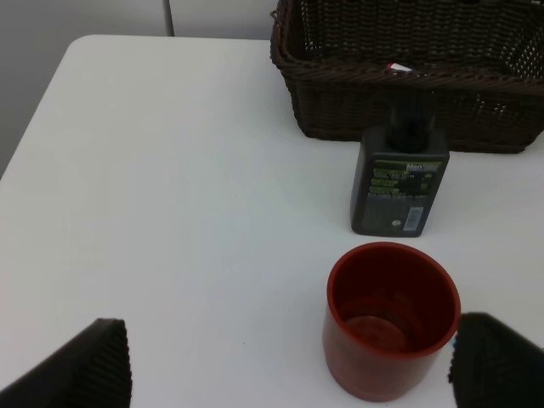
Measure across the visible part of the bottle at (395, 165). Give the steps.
Real span ~ 6.6 cm
Edges: (359, 158), (442, 174)
Apparent span = sqrt((442 - 359)**2 + (174 - 158)**2) = 85 px
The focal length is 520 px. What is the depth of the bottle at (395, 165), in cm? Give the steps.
Depth = focal length * real span / apparent span = 520 * 6.6 / 85 = 40.4 cm
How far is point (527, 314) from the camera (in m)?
0.422
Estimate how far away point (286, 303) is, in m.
0.427
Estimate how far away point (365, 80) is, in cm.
45.9
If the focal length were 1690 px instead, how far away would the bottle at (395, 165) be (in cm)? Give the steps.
Depth = focal length * real span / apparent span = 1690 * 6.6 / 85 = 131.2 cm
